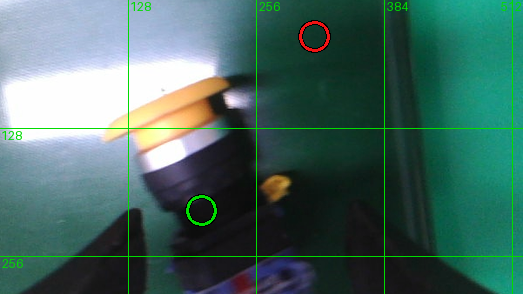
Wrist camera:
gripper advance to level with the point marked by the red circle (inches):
2
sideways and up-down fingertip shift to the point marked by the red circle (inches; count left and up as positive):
[-1, 2]
